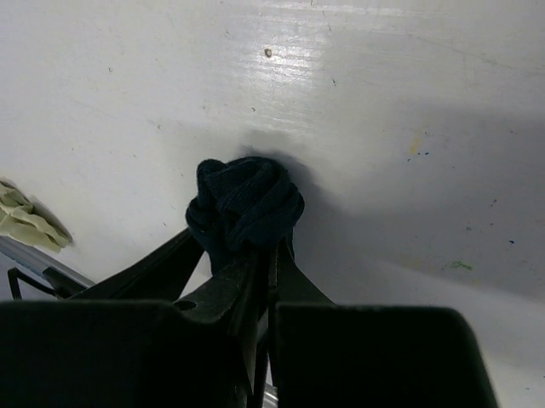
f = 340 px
[request] Depth to the spot at 375,177, please.
[a] 0.056 m
[b] 0.254 m
[c] 0.120 m
[d] 0.538 m
[reply] [c]
[request] Distance of the spot at 454,167 from camera < 0.24 m?
[a] No
[b] Yes
[reply] [b]
[request] What's the camera depth reading for the spot at 180,42?
[a] 0.035 m
[b] 0.127 m
[c] 0.067 m
[reply] [b]
[request] What depth would a depth sensor at the camera report for the spot at 244,148?
[a] 0.143 m
[b] 0.035 m
[c] 0.017 m
[d] 0.071 m
[reply] [a]
[request] What depth would a depth sensor at the camera report for the spot at 353,91?
[a] 0.072 m
[b] 0.105 m
[reply] [b]
[request] distance from camera to the spot at 251,244?
[a] 0.088 m
[b] 0.187 m
[c] 0.272 m
[d] 0.128 m
[reply] [d]
[request] What's the depth of the spot at 213,150 in this frame?
[a] 0.435 m
[b] 0.091 m
[c] 0.153 m
[d] 0.258 m
[reply] [c]
